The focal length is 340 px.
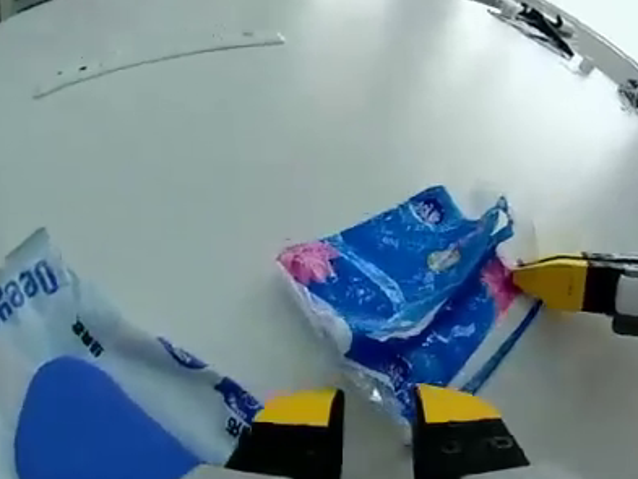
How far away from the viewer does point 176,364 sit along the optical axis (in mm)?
130

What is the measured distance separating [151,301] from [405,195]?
16.8 cm

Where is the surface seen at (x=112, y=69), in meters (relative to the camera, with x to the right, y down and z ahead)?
(-0.223, -0.171, 0.277)

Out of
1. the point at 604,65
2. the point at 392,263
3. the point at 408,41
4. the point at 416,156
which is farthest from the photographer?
the point at 604,65

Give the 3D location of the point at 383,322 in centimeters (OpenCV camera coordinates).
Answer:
(2.8, 3.7, 14.7)

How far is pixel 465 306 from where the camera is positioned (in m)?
0.168

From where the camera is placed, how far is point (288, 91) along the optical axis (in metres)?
0.281

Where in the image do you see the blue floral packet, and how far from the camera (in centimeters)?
(409, 281), 17.2 centimeters

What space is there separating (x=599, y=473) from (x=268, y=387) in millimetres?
197

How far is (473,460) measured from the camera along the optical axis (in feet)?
0.206

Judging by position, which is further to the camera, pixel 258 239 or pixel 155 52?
pixel 155 52

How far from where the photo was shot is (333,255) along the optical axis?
0.566 feet

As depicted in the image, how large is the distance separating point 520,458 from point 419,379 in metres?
0.082

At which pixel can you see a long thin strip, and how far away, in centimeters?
[158, 62], 29.0 centimeters

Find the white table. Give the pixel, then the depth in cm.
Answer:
[255, 127], 24.3 cm

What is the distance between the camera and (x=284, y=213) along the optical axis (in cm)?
19.8

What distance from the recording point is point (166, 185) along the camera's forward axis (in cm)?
19.7

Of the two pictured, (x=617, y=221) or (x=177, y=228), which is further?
(x=617, y=221)

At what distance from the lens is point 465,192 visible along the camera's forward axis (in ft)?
0.781

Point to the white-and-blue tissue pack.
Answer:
(68,395)

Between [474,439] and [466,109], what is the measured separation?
0.344 m
